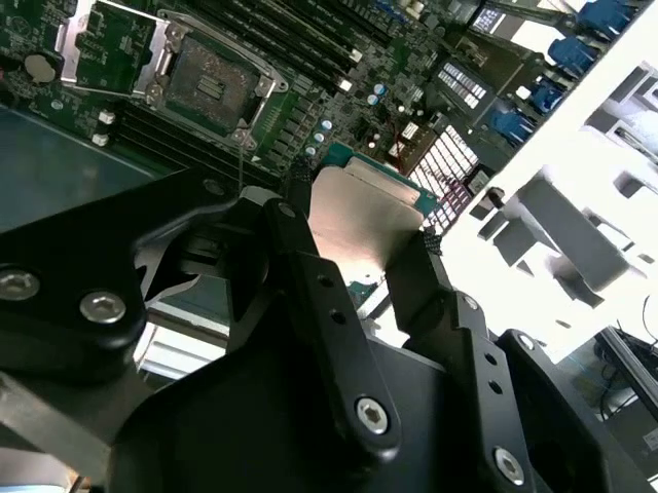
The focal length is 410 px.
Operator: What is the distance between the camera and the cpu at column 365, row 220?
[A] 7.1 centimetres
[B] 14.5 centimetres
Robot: B
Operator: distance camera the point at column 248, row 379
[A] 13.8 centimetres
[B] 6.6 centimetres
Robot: B
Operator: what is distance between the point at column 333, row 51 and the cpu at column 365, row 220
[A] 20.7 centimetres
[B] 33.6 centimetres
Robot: A
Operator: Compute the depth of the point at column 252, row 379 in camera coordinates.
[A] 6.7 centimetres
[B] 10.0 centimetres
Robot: A
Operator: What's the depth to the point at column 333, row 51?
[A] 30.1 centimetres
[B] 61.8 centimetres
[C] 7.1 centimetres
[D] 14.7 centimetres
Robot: A
